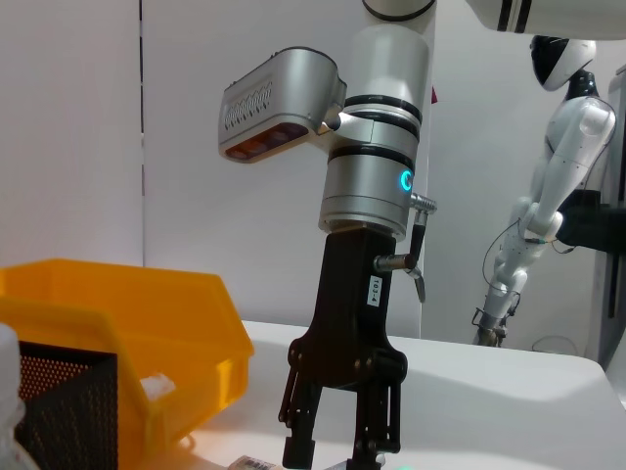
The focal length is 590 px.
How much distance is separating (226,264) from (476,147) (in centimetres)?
202.3

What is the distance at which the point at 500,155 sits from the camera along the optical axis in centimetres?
261.4

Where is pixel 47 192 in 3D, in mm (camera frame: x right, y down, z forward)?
(-288, -50, 669)

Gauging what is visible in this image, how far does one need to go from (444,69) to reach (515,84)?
307mm

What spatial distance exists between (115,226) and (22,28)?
274 millimetres

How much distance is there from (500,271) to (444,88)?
3.432ft

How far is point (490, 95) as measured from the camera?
2.591 meters

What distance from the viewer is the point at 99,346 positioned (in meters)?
0.388

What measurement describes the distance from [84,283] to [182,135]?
1.121 ft

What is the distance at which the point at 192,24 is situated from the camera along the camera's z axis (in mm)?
811

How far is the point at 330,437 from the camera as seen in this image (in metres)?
0.481

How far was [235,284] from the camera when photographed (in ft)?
2.799

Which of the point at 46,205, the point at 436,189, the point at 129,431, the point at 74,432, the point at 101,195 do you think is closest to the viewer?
the point at 74,432

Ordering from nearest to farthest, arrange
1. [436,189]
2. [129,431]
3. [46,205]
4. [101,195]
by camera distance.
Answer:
1. [129,431]
2. [46,205]
3. [101,195]
4. [436,189]

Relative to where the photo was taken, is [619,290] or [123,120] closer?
[123,120]

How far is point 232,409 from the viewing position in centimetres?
52.9

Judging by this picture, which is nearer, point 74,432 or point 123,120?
point 74,432

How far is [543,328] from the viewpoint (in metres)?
2.578

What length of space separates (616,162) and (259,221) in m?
1.504

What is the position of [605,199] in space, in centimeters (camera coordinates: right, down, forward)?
(97.2, -12.5, 195.4)

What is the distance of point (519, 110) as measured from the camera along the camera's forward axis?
257.7 centimetres

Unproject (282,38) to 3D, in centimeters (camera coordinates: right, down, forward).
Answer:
(-3.2, -26.2, 78.8)

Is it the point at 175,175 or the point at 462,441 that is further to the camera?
the point at 175,175
